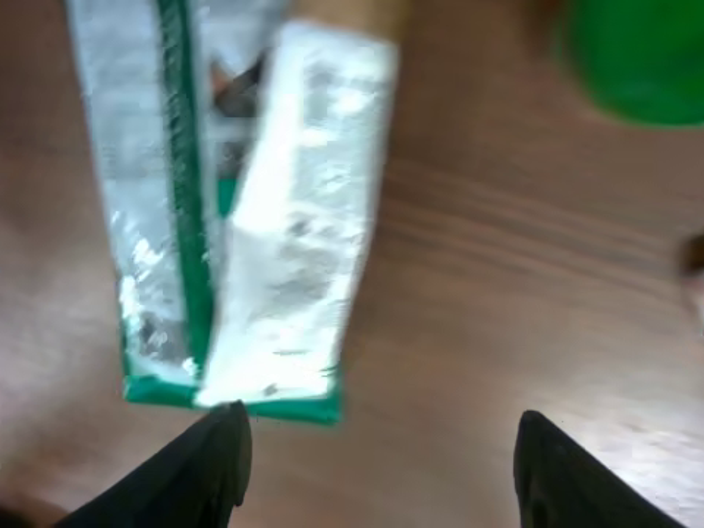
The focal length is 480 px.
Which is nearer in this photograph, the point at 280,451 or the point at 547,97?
the point at 547,97

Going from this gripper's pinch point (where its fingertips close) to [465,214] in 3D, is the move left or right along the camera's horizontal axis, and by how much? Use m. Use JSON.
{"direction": "right", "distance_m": 0.053}

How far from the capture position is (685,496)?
0.251 meters

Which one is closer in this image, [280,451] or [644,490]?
[644,490]

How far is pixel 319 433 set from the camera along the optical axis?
0.974ft

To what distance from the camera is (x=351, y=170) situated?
20.5 cm

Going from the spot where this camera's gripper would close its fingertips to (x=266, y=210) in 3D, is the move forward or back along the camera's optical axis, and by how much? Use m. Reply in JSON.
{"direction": "forward", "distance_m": 0.120}

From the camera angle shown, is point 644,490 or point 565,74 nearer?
point 565,74

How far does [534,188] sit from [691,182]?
0.068 metres

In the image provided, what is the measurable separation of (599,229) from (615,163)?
1.23 inches

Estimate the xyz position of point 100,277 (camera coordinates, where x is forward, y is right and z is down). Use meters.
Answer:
(0.301, -0.156, 0.009)

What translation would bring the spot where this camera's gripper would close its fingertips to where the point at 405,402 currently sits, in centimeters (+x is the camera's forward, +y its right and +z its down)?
(18.1, 2.8, 4.6)

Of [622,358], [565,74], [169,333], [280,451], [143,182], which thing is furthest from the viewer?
[280,451]

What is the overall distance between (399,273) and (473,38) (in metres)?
0.118

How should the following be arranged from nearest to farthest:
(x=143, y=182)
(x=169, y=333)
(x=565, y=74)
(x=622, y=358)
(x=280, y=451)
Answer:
(x=565, y=74) < (x=622, y=358) < (x=143, y=182) < (x=169, y=333) < (x=280, y=451)

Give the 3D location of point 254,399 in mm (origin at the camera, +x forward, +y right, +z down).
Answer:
(262, -53, 74)

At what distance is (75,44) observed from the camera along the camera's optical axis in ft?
0.849

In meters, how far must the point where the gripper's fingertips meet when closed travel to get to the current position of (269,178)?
0.139

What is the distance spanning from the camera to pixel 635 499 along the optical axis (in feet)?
0.196

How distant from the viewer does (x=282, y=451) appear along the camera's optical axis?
30.8 centimetres

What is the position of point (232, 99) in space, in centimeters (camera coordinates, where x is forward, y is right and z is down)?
(24.4, -6.1, -8.4)

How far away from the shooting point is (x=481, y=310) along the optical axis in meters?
0.248

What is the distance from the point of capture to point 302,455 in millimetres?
305

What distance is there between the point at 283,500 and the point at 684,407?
0.247 meters

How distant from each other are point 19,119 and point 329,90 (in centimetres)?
20.6

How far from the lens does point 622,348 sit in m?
0.235

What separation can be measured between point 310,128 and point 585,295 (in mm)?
156
